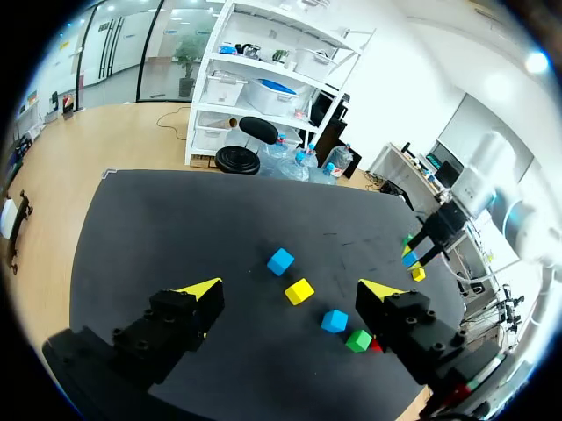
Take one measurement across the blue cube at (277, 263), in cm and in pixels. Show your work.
Actual span ≈ 3.9 cm
Endpoints: (272, 270), (288, 252)
Span in the image = √((288 - 272)² + (270 - 252)²) = 24 px
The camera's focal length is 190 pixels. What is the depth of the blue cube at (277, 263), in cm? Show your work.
Depth = focal length · actual span / span in the image = 190 · 3.9 / 24 = 30.9 cm
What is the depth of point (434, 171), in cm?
230.4
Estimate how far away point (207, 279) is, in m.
0.24
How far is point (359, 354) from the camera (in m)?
0.24
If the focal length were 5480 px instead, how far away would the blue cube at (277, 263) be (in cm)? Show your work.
Depth = focal length · actual span / span in the image = 5480 · 3.9 / 24 = 890.5 cm
